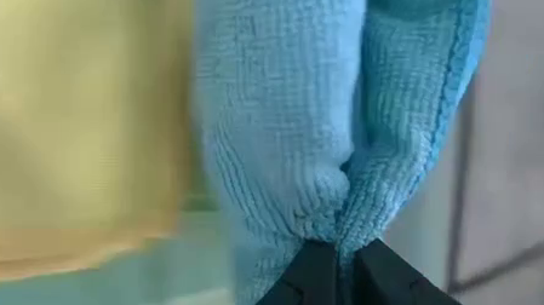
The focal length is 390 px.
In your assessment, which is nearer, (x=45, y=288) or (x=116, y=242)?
(x=116, y=242)

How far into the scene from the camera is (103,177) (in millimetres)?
119

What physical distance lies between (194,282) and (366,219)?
12.5 centimetres

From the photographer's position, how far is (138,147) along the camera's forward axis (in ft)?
0.411

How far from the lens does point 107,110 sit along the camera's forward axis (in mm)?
120

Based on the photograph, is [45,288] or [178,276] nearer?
[45,288]

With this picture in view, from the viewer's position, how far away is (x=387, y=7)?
0.109 metres

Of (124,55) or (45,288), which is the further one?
(45,288)

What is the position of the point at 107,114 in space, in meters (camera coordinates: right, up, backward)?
(-0.048, 0.011, -0.120)

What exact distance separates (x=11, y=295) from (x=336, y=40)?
0.152 meters

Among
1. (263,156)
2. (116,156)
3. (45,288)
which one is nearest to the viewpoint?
(263,156)

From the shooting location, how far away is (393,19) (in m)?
0.106

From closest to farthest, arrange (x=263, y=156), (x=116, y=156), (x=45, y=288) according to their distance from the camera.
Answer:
(x=263, y=156) → (x=116, y=156) → (x=45, y=288)

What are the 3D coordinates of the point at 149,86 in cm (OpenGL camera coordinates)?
(-3.8, 2.0, -12.7)

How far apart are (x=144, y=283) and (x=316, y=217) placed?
0.117m

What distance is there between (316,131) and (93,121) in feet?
0.219

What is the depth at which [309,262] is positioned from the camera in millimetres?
81

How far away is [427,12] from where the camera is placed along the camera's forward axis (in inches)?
4.06

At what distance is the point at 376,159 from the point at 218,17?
0.177ft

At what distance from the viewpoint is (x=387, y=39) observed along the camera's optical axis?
0.105 meters

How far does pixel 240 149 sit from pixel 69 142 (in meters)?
0.050

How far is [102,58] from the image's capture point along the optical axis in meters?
0.119

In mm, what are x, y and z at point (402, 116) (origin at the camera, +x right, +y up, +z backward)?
(34, 9, -99)
